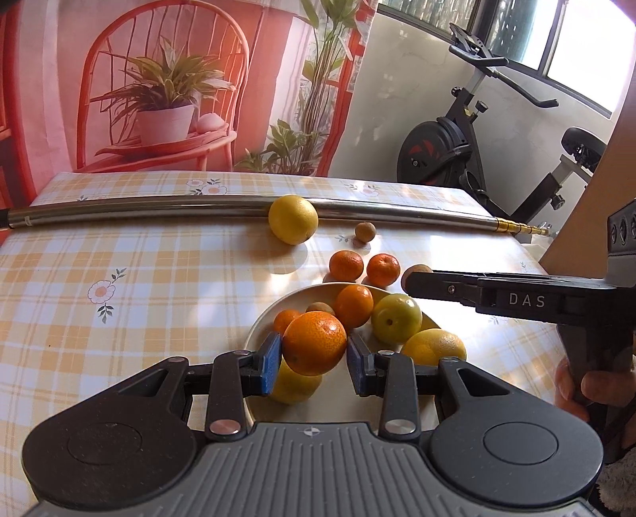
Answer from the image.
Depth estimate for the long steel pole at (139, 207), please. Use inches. I'd say 12.6 in.
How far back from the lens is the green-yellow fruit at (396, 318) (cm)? 25.1 cm.
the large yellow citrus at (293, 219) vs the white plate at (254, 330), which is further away The large yellow citrus is more distant.
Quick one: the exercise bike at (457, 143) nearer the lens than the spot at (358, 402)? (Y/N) N
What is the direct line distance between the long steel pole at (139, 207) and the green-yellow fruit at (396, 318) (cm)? About 31.9 cm apart.
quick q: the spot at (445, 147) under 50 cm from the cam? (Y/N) N
